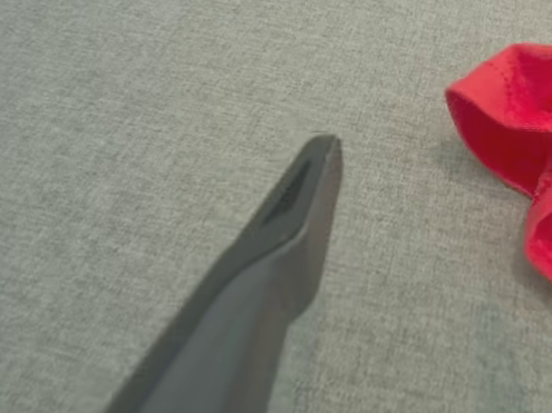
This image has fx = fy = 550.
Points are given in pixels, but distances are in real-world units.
As the crow flies, the spot at 473,153 to the spot at 272,140 is 6.5cm.
Measured from the camera, the spot at 115,39 is 21.9cm away.
Measured point to point, the spot at 96,29 and the spot at 462,410 are 18.6cm apart.
The spot at 373,371 is at a depth of 13.7cm.
